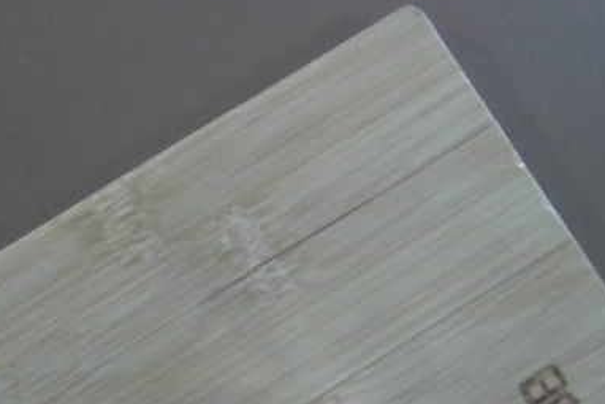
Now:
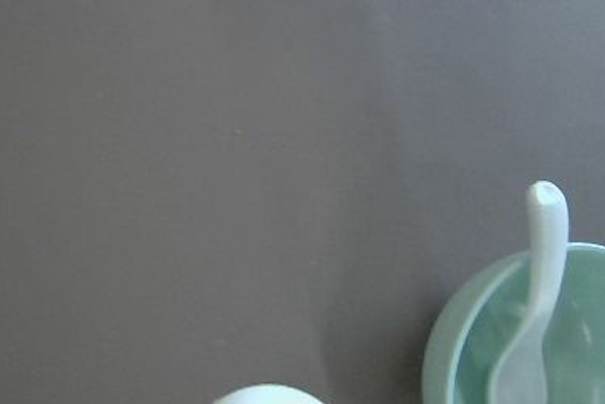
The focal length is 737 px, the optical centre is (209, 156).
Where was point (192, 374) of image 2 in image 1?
out of view
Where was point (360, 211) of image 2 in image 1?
out of view
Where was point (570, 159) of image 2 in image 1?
out of view
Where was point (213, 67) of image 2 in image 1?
out of view
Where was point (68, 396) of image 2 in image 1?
out of view
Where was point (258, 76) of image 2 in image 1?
out of view
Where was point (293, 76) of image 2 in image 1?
out of view
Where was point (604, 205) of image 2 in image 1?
out of view
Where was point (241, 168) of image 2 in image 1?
out of view
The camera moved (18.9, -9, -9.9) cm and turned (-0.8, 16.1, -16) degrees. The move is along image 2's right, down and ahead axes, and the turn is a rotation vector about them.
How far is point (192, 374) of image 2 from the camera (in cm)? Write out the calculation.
Same point in image 1: out of view, so can't triangulate
Depth ≈ 33.9 cm
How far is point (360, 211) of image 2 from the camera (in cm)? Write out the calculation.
Same point in image 1: out of view, so can't triangulate
Depth ≈ 36.7 cm
